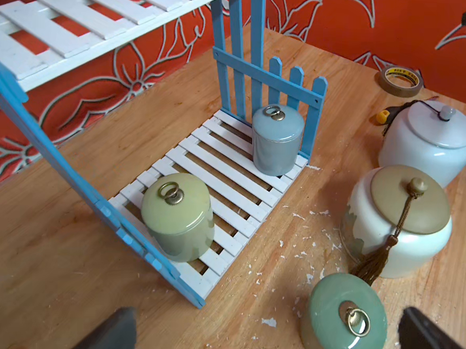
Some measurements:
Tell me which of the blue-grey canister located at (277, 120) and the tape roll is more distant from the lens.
The tape roll.
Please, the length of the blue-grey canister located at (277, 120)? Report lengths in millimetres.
109 millimeters.
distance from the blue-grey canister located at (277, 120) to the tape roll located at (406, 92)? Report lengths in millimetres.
404 millimeters.
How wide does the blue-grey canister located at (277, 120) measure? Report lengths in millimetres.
73 millimeters.
